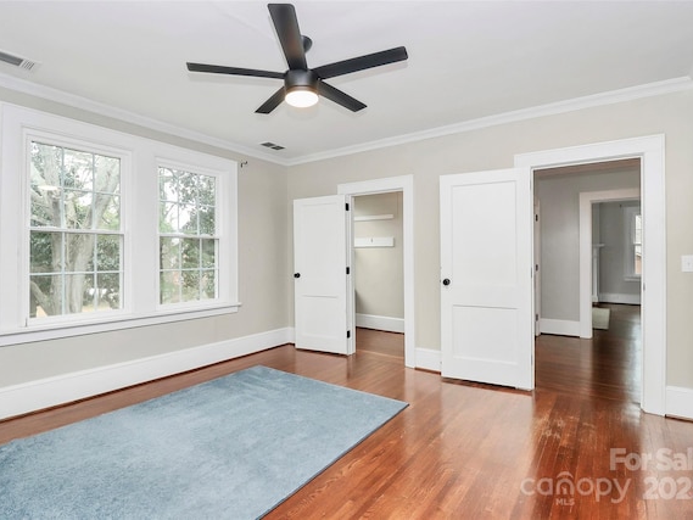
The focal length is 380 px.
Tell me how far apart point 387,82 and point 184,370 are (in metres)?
3.49

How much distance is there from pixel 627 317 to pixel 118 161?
868 cm

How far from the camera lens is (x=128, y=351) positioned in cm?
359

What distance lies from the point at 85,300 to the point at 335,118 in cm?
287

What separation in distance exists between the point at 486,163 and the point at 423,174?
68 centimetres

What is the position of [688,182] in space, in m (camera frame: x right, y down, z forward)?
(2.63, -0.60, 2.89)

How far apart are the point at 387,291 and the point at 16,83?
5.06 meters

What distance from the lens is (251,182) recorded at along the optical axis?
4.87 metres

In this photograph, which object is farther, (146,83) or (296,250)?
(296,250)

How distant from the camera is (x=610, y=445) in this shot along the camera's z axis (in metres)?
2.42

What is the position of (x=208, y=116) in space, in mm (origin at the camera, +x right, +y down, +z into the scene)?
(-1348, -1410, 3679)

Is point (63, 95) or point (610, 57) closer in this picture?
point (610, 57)

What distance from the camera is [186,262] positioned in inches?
167

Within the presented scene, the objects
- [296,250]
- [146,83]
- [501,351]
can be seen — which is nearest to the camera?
[146,83]

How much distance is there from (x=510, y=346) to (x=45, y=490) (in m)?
3.52

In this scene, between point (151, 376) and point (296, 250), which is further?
point (296, 250)

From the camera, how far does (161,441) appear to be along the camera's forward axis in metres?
2.50

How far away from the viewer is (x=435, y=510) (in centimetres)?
183

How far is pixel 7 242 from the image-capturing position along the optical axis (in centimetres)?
287

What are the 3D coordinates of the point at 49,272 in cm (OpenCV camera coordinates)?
(-249, 10, 314)

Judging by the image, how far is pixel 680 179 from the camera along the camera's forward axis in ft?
9.58

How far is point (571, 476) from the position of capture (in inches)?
81.6

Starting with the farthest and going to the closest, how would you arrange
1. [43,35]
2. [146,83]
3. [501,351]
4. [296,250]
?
[296,250] > [501,351] > [146,83] > [43,35]
